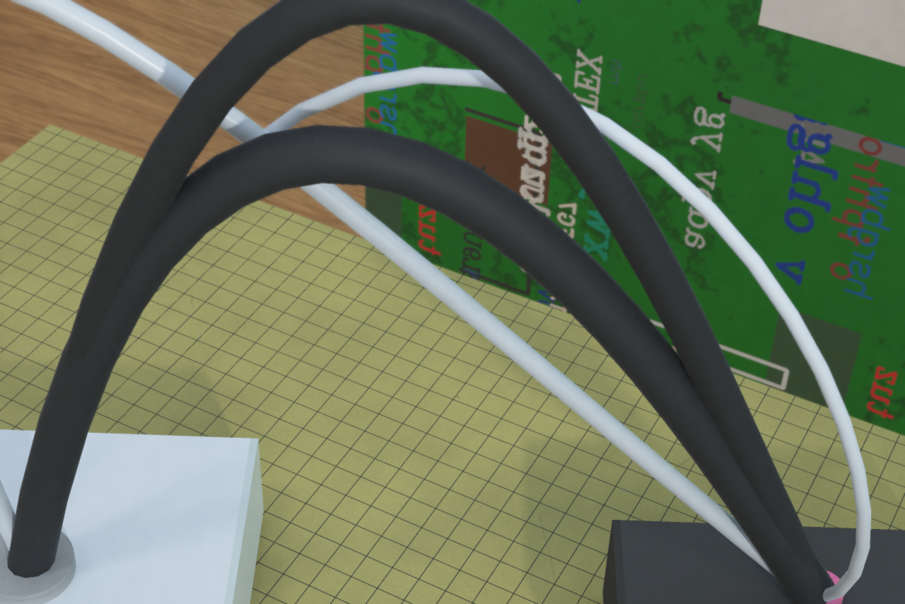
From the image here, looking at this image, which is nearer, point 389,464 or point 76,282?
point 389,464

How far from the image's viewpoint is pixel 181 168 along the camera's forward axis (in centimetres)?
34.4

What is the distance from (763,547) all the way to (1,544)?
0.678 feet

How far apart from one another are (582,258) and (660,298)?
0.020 metres

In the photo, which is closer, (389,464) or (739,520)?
(739,520)

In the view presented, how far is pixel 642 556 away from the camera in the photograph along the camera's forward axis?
0.464 meters

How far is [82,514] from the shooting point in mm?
470

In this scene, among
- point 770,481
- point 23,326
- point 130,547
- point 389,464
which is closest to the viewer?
point 770,481

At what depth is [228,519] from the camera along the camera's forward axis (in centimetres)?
47.0

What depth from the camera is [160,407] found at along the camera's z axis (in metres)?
0.554

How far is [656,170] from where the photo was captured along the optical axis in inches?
13.57

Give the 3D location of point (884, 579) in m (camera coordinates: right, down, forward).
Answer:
(0.120, 0.077, 0.460)

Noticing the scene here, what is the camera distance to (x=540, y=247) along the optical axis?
1.176 feet

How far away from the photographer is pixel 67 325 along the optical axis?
0.584 metres

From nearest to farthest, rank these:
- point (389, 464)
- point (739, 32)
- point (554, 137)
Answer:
point (554, 137), point (389, 464), point (739, 32)

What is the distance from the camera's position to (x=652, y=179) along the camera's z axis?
2.926 ft

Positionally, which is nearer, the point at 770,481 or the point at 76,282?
the point at 770,481

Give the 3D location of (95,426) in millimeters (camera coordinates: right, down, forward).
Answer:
(-118, 41, 547)

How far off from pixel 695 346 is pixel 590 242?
0.564 meters

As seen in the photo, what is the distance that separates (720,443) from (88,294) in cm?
15.5

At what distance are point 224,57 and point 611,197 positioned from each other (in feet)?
0.280

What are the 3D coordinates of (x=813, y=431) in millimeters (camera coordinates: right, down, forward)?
(121, 43, 554)

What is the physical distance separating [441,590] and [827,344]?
0.456 metres
